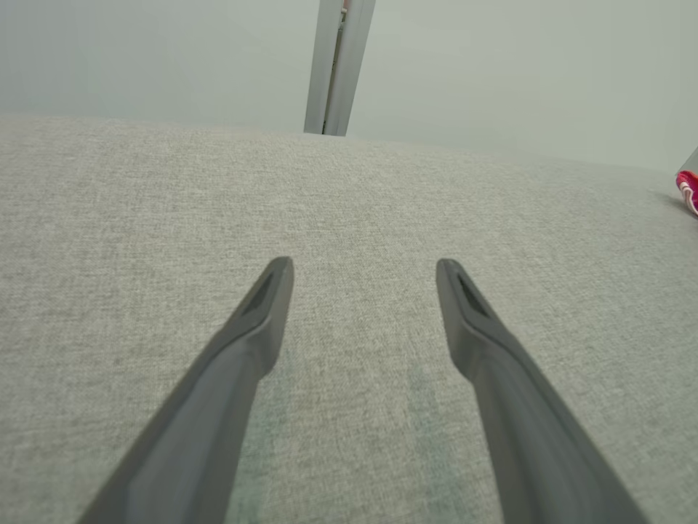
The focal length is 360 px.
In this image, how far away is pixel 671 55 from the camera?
26.91 inches

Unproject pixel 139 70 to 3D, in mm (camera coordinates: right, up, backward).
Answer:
(-289, 266, -477)

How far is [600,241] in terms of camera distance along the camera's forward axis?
239 mm

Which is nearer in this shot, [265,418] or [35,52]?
[265,418]

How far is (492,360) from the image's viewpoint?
75mm

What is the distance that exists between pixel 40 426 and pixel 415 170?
0.825 ft

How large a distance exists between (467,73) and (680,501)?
0.64 m

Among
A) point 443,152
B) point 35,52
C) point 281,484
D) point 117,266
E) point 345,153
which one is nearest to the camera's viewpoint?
point 281,484

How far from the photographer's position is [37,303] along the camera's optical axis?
4.79 inches

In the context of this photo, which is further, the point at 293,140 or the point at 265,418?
the point at 293,140

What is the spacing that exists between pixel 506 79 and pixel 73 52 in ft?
2.23

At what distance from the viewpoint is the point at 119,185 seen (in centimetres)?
18.0

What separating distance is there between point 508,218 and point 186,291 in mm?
201

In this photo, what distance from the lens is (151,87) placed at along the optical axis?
1.627ft

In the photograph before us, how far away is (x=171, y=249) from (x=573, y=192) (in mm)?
322

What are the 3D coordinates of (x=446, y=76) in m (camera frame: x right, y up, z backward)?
(0.168, 0.320, -0.596)

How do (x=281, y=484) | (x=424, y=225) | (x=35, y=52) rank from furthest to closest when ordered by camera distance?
(x=35, y=52), (x=424, y=225), (x=281, y=484)

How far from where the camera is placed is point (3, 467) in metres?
0.09

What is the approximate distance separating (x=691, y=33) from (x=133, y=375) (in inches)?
42.06

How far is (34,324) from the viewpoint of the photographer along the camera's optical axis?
0.381ft

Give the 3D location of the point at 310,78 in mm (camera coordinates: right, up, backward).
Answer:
(-60, 288, -548)

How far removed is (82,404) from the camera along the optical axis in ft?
0.34

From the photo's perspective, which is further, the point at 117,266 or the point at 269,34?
the point at 269,34
